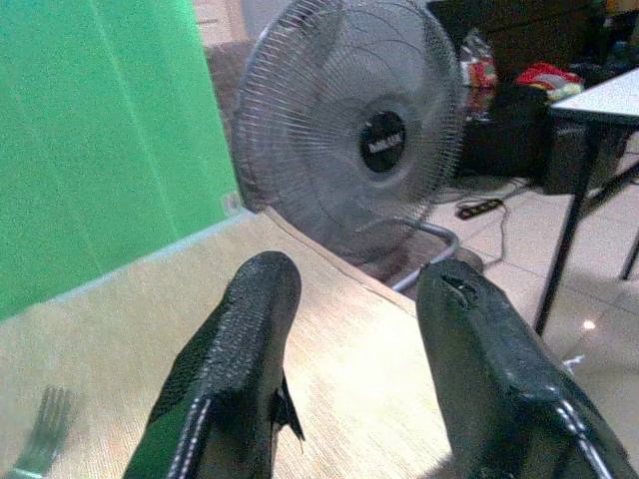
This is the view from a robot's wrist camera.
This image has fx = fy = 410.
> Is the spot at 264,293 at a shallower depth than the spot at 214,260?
yes
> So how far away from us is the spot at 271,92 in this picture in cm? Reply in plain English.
Around 50.9cm.
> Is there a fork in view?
yes
